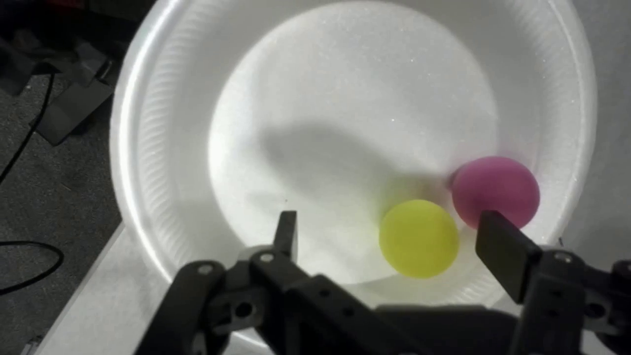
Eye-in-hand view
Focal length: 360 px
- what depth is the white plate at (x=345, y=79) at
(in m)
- 0.177 meters
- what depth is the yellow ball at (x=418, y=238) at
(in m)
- 0.181 meters
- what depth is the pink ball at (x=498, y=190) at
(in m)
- 0.177 meters
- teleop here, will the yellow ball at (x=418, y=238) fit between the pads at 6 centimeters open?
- yes
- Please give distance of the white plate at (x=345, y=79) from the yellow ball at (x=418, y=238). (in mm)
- 87 millimeters
